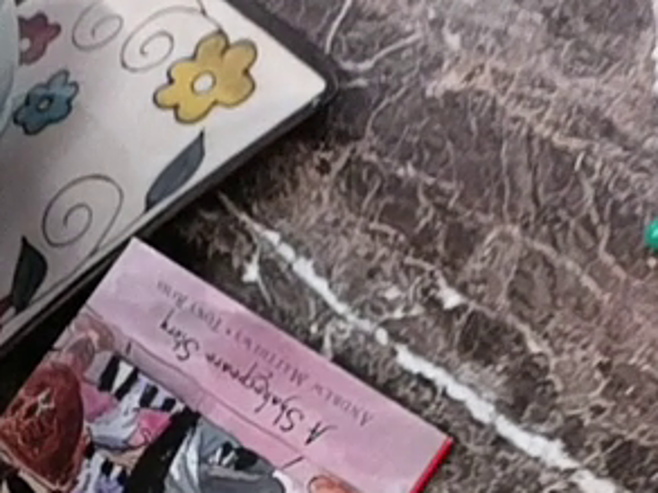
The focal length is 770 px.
For this image, determine the depth of the spot at pixel x=611, y=266. Tell me briefly.

Maybe 23.8 cm.

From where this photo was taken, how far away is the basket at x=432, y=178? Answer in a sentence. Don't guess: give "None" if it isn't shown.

None

